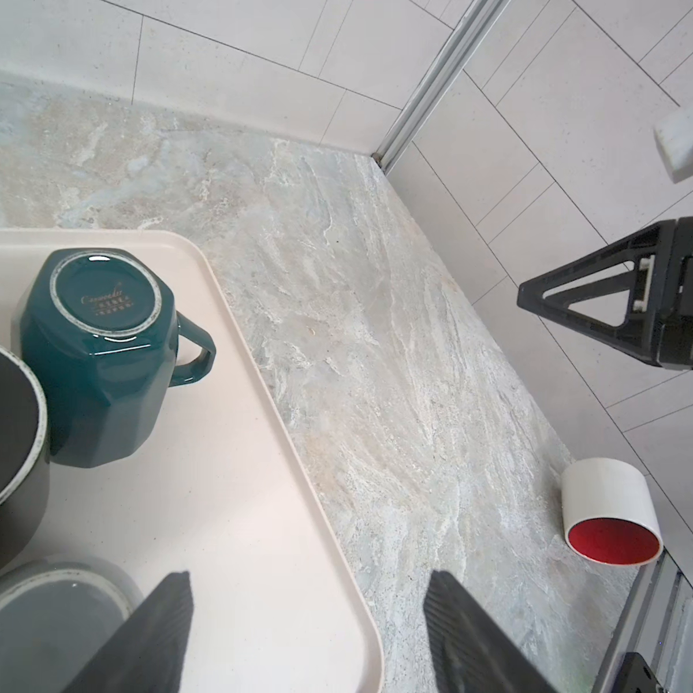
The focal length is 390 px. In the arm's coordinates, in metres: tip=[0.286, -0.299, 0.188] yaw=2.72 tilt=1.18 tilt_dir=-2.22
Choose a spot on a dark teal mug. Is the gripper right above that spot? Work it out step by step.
Dark teal mug: at (102, 325)
Spot straight below the gripper: (162, 637)
Offset right in the image: about -0.070 m
Offset up in the image: about 0.098 m
Image right, in the arm's axes = (cos(yaw), sin(yaw)) = (cos(2.72), sin(2.72)) = (-0.912, 0.409)
Image up, in the arm's axes = (-sin(yaw), cos(yaw)) = (-0.409, -0.912)
Move = offset right * image right + offset up * image up = -0.070 * (-0.912, 0.409) + 0.098 * (-0.409, -0.912) = (0.024, -0.118) m
New position = tip + move = (0.286, -0.299) + (0.024, -0.118) = (0.310, -0.417) m
Length of the move = sqrt(0.024^2 + (-0.118)^2) = 0.120 m
Lined up (within 0.02 m)? 0.120 >= 0.02, so no
